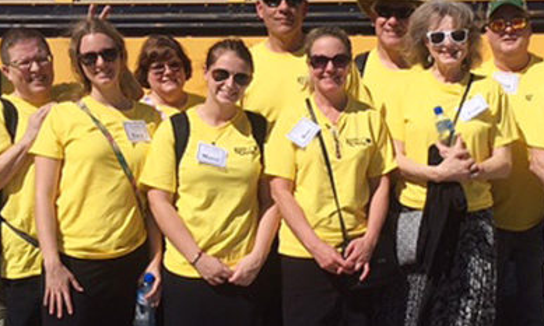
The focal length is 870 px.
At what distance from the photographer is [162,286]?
2.93 m

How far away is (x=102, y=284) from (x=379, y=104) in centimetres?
110

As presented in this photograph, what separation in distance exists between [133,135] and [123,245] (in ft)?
1.17

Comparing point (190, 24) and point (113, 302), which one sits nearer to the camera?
point (113, 302)

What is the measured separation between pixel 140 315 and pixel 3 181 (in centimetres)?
63

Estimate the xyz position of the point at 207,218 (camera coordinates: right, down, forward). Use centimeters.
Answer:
(-20, 18, 280)

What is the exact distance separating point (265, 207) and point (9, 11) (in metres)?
1.47

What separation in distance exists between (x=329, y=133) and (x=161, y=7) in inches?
45.4

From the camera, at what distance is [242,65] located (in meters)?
2.76

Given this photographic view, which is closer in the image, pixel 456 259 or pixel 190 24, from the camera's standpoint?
pixel 456 259

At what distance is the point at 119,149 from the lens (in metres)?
2.81

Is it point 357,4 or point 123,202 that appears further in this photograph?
point 357,4

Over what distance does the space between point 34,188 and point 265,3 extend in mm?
1016

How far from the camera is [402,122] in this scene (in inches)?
116

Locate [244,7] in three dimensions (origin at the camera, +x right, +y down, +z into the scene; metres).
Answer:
(-0.11, -0.63, 3.56)

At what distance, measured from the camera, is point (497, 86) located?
2903mm

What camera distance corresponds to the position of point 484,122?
2826 mm

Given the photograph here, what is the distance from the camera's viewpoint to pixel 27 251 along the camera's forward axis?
297 centimetres

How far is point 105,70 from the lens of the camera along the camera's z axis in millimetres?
2786

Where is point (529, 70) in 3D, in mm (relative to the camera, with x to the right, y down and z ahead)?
(947, -340, 3178)

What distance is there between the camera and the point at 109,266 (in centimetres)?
283
